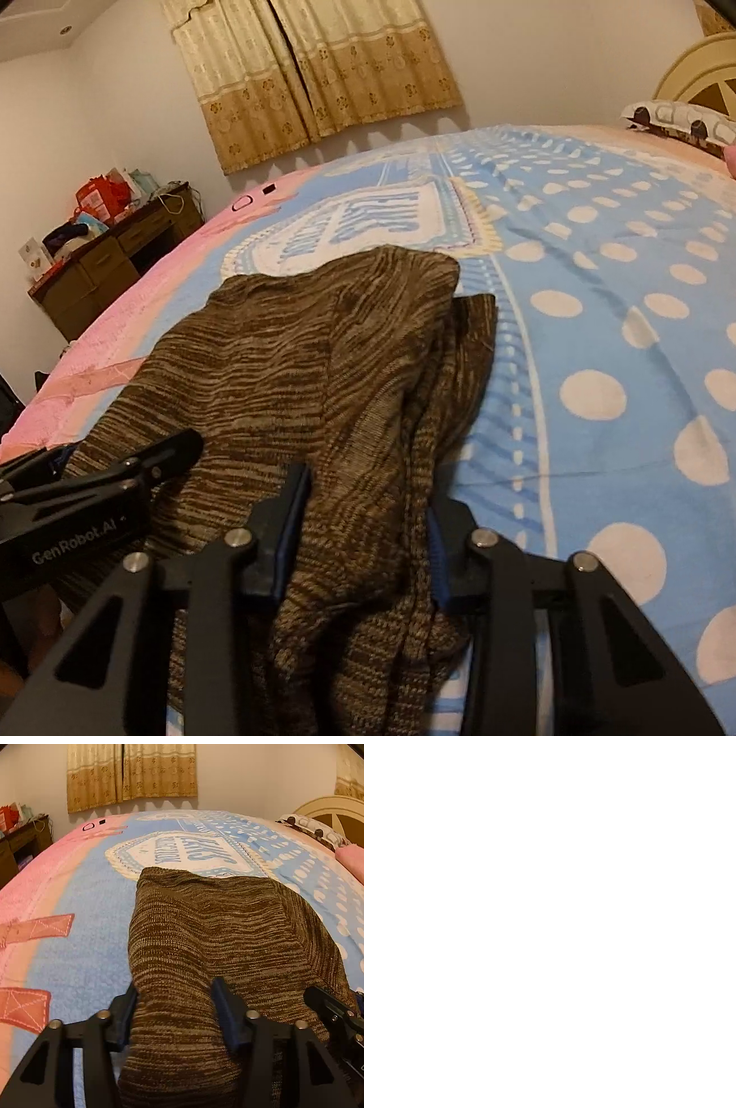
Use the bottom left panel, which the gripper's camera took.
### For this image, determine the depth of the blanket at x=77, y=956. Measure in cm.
15.0

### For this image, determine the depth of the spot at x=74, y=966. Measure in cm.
14.1

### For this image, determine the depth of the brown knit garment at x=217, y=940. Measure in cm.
13.5

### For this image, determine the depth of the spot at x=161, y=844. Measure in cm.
37.3

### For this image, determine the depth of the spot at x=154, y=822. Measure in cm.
60.2

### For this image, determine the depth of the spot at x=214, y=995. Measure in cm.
9.4

